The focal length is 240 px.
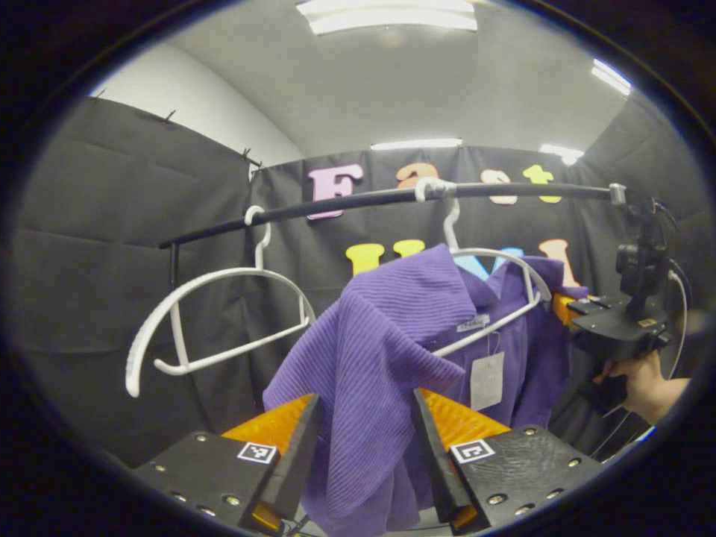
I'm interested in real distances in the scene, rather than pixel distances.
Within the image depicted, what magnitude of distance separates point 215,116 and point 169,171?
791 mm

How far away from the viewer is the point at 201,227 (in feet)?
2.668

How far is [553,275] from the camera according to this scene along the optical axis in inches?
10.35

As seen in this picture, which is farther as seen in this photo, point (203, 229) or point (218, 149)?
point (218, 149)

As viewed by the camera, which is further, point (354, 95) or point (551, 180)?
point (354, 95)

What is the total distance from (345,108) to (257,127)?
87.0 cm

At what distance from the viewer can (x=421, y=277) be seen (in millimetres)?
173

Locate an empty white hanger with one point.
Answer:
(210, 280)

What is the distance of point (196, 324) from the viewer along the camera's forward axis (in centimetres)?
70.7

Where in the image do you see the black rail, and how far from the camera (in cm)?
[344,201], 26.1 cm

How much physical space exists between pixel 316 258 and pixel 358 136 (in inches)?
83.48

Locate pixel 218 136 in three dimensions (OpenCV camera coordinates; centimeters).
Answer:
(-87.2, -94.2, 108.9)

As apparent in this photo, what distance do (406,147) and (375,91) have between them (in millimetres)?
1183

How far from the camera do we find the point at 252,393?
32.00 inches

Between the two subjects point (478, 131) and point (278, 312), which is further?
point (478, 131)

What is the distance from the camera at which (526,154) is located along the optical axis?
3.196 feet

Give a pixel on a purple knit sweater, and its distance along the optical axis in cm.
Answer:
(388, 336), 13.5 cm

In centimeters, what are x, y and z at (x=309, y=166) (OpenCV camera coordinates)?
(-25.6, -60.7, 113.1)

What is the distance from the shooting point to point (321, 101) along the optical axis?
1658 millimetres

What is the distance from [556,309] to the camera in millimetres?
251
